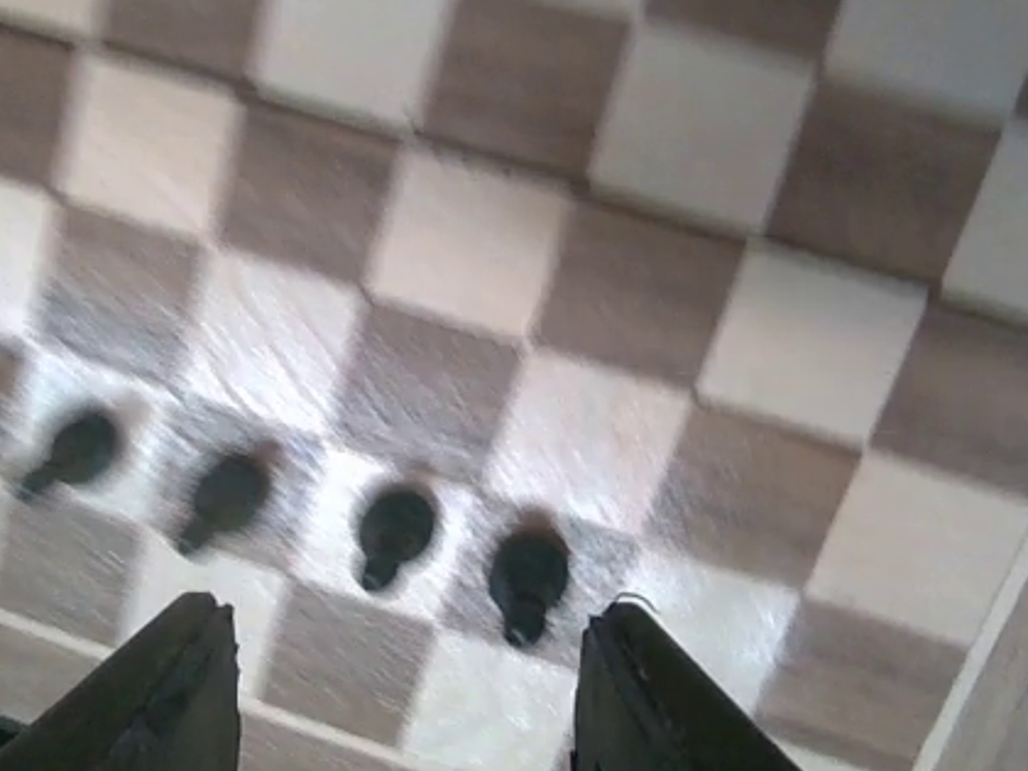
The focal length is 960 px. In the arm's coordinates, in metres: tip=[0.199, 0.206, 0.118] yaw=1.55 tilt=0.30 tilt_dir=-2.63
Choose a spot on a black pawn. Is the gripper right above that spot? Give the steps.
Black pawn: at (395, 534)
Spot straight below the gripper: (489, 413)
Error right in the picture: about -0.016 m
Error up in the picture: about -0.020 m
Picture right, in the arm's axes = (cos(yaw), sin(yaw)) = (cos(1.55), sin(1.55)) = (0.021, 1.000)
Picture up, in the arm's axes = (-sin(yaw), cos(yaw)) = (-1.000, 0.021)
Move = error right * picture right + error up * picture up = -0.016 * (0.021, 1.000) + (-0.020) * (-1.000, 0.021) = (0.020, -0.016) m
Goal = tip + move = (0.199, 0.206) + (0.020, -0.016) = (0.219, 0.190) m
Length of the move = sqrt(0.020^2 + (-0.016)^2) = 0.026 m
Lined up (within 0.02 m)? 0.026 >= 0.02, so no
